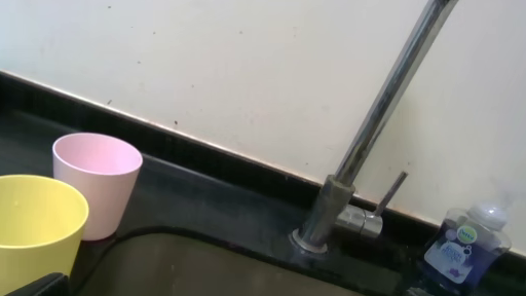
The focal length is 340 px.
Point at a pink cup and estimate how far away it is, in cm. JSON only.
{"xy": [97, 161], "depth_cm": 34.1}
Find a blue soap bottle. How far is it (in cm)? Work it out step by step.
Position in the image: (468, 244)
Edges: (442, 287), (494, 205)
Size in the image = sqrt((494 - 442)^2 + (287 - 205)^2) = 97 px
Actual size ≈ 12.9 cm
Distance from the camera = focal length * actual size / size in the image = 340 * 12.9 / 97 = 45.2 cm
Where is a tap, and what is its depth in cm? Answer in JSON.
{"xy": [332, 214], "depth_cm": 40.9}
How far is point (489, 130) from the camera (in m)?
0.462
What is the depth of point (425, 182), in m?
0.503
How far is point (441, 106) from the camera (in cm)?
45.5
